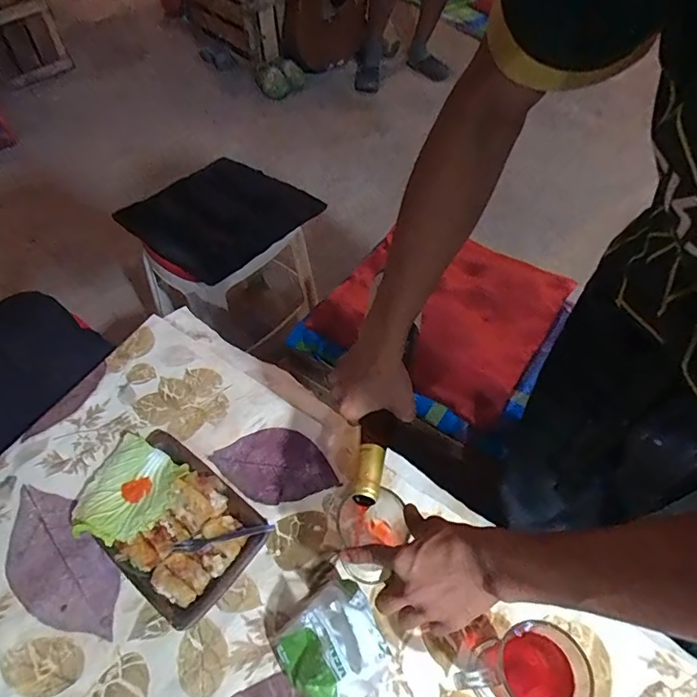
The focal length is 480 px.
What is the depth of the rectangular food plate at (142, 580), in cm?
62.6
